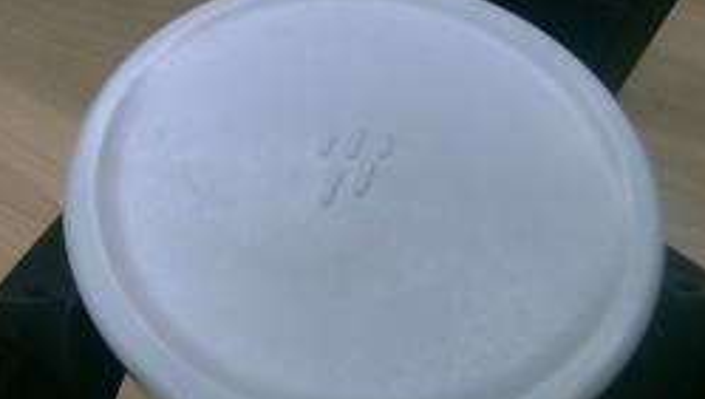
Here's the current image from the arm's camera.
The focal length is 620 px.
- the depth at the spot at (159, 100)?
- The spot at (159, 100) sits about 0.071 m away.
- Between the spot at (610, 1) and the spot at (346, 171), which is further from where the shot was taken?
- The spot at (610, 1) is further.
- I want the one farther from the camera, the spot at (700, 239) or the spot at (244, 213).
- That's the spot at (700, 239).
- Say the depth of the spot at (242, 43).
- Approximately 0.076 m.
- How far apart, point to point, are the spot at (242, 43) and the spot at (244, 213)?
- I get 0.024 m.
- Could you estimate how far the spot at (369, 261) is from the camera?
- The spot at (369, 261) sits about 0.065 m away.
